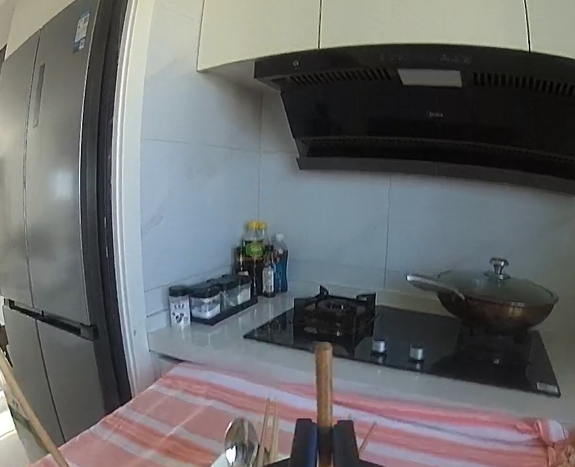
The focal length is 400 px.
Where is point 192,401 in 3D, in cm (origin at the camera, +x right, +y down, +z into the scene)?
(-19.8, 33.1, 72.9)

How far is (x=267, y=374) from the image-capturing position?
79.3 centimetres

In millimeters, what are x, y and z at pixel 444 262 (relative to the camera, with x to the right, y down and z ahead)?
(491, 77, 1172)

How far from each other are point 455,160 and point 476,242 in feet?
0.88

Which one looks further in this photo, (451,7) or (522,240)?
(522,240)

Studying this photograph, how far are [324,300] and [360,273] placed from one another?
0.26m

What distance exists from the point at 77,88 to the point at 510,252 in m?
1.37

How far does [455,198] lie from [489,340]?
491mm

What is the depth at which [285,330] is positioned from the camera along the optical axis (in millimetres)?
989

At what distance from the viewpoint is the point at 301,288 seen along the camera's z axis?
54.30 inches

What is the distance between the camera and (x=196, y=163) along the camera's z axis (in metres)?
1.13

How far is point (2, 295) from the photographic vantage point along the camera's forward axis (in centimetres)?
139.0

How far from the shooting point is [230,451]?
0.39 meters

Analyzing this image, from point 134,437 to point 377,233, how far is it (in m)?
0.95

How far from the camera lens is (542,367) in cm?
73.7

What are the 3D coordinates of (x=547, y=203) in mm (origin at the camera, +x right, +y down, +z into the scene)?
(768, -131, 1006)

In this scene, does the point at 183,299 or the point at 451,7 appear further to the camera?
the point at 183,299

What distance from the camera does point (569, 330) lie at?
975 millimetres

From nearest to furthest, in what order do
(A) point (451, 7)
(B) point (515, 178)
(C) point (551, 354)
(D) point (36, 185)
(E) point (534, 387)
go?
(E) point (534, 387) < (A) point (451, 7) < (C) point (551, 354) < (B) point (515, 178) < (D) point (36, 185)

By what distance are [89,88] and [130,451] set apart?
87.4 cm

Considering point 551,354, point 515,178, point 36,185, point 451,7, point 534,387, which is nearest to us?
point 534,387

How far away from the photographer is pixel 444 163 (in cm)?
106.6
